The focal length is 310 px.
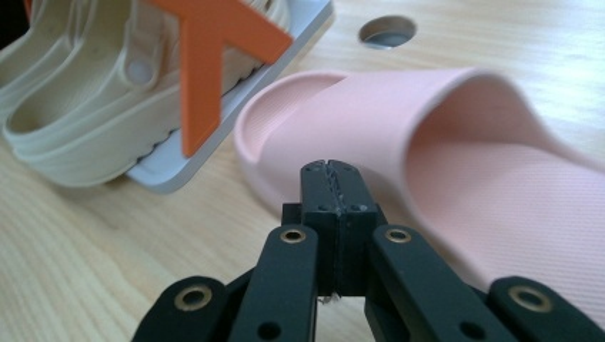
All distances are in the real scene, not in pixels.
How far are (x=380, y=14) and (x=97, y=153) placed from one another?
266 millimetres

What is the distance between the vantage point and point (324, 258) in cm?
8.1

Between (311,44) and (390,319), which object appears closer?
(390,319)

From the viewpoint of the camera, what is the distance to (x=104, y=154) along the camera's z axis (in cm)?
21.4

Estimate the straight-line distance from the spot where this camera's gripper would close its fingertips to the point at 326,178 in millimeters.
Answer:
16

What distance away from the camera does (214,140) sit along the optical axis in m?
0.24

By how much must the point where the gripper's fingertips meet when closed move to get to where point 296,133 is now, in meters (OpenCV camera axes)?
(-0.012, -0.025, 0.039)

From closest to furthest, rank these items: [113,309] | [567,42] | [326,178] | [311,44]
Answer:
[326,178], [113,309], [567,42], [311,44]

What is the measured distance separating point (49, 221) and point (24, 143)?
0.251 ft

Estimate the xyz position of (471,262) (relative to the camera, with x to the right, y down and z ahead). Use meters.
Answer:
(0.066, 0.036, 0.121)

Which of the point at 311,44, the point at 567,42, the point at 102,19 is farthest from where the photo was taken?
the point at 311,44

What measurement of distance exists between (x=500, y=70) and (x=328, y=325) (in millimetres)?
206

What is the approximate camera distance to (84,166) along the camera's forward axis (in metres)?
0.21

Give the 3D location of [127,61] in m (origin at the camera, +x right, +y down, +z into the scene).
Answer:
(-0.113, -0.070, 0.199)

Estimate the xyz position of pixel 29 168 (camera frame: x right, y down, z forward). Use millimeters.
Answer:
(-254, -2, 287)

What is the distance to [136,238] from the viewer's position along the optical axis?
0.21 m

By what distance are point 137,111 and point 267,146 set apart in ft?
0.37

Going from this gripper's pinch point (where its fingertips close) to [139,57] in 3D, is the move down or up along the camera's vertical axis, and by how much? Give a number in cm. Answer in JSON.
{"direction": "up", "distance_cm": 8.1}

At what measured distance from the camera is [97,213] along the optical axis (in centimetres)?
23.4

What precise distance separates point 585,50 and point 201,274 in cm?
29.3

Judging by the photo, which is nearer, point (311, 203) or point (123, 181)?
point (311, 203)

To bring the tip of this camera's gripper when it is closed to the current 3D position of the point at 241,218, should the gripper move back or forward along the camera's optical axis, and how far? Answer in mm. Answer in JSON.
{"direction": "forward", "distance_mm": 88}

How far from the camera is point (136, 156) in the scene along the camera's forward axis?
0.754 ft

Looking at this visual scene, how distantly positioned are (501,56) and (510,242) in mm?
162

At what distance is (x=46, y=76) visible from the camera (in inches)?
9.99

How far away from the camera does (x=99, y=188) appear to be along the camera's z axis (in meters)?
0.25

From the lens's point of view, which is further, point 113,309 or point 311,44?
point 311,44
